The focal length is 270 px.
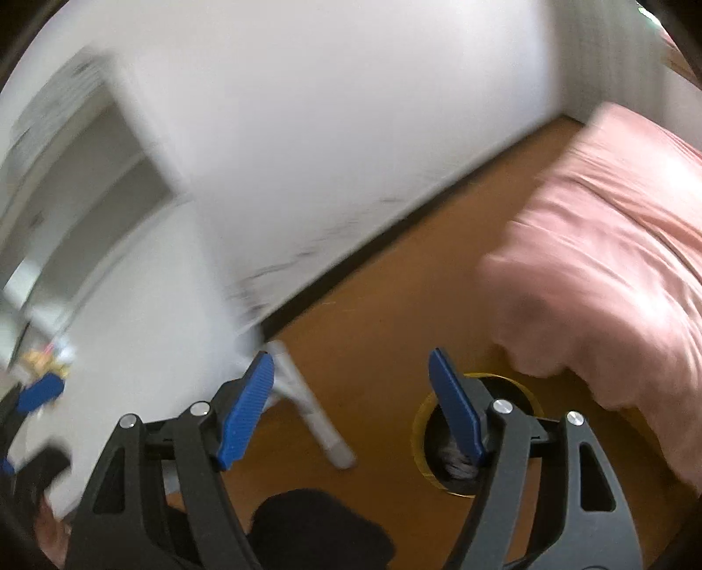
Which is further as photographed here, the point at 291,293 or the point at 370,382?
the point at 291,293

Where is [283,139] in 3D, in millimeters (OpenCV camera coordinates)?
(-184, -397, 624)

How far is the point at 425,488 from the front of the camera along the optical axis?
0.521m

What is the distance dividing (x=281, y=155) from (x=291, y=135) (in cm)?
6.2

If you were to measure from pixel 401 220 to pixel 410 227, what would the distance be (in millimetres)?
65

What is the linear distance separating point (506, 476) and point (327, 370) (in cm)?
80.9

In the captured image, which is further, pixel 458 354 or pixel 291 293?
pixel 291 293

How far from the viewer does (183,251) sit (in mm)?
249

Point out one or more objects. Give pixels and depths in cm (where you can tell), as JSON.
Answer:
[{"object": "yellow-rimmed bin", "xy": [421, 434]}, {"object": "pink bed", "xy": [614, 263]}, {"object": "wooden floor", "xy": [386, 316], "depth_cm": 87.6}]

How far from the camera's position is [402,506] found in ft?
1.664

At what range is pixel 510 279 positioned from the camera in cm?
38.3

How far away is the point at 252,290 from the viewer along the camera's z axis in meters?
0.827

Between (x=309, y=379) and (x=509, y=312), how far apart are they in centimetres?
62.3

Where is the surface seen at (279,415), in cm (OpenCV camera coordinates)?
(-23.0, 40.5, 76.1)

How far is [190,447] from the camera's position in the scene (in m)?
0.053

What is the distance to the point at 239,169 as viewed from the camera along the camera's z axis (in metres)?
0.605

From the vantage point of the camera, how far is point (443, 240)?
1.008 metres

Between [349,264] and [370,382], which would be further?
[349,264]
